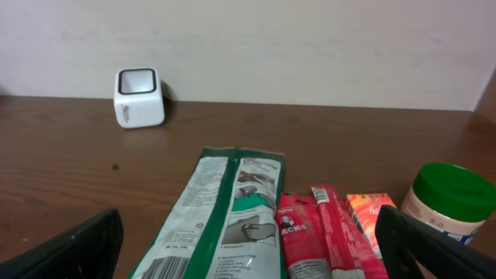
What's the remaining forward stroke to the red snack packet at pixel (297, 215)? A rough figure will do.
=> approx. 6 inches
How far is the red snack packet at pixel (297, 215) displaced sideways from the gripper fingers? A rough figure will do.
=> right by 2 inches
which way to nudge the arm for the small orange box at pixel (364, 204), left or right
=> right
